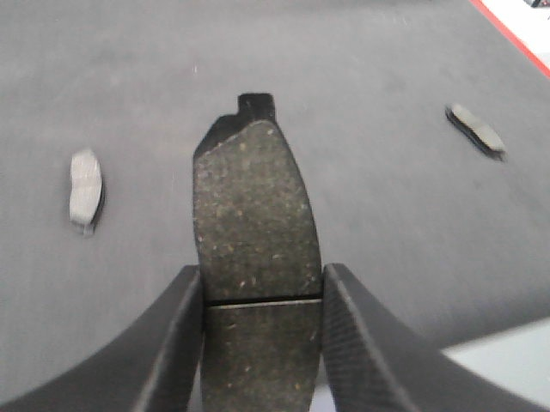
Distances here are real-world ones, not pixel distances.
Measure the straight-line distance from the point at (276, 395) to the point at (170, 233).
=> 0.373 m
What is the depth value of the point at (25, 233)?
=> 0.462 m
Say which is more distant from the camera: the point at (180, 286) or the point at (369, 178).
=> The point at (369, 178)
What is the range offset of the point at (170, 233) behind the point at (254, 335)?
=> 0.365 m
